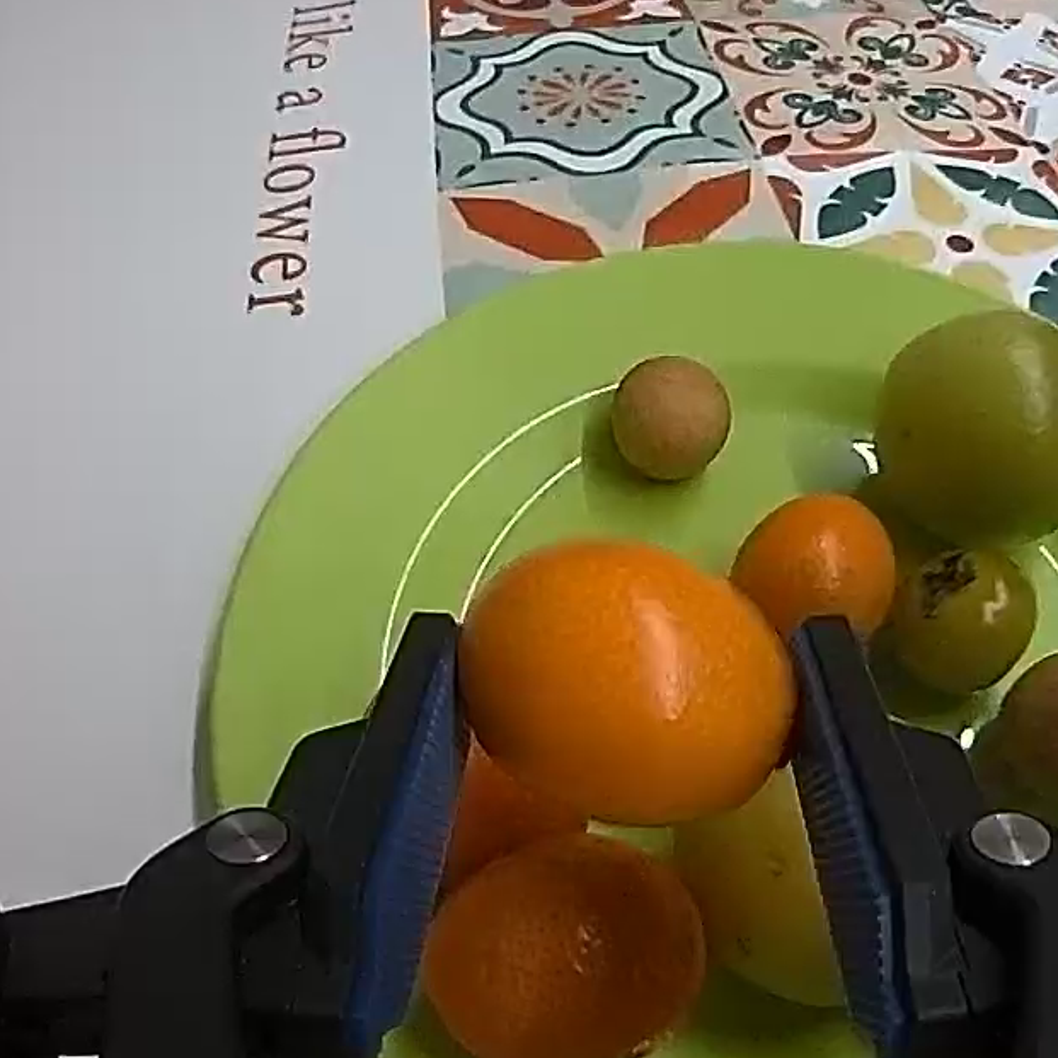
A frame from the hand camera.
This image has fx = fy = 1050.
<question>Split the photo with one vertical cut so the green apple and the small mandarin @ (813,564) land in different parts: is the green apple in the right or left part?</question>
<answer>Right</answer>
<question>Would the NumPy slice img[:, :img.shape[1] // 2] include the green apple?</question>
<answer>No</answer>
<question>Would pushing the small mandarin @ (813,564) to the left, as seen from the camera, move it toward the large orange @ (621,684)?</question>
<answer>Yes</answer>
